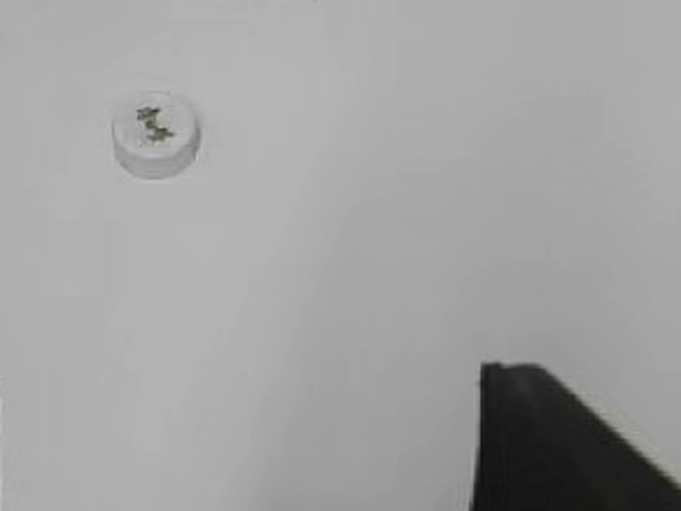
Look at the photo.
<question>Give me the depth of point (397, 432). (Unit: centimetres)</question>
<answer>around 36.2 centimetres</answer>
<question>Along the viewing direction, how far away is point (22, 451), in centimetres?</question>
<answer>around 34.8 centimetres</answer>
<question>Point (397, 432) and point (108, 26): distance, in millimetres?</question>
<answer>around 186 millimetres</answer>
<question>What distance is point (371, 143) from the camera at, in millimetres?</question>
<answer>around 410 millimetres</answer>
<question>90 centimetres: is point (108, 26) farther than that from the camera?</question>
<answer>no</answer>
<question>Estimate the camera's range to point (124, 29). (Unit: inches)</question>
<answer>around 16.7 inches</answer>
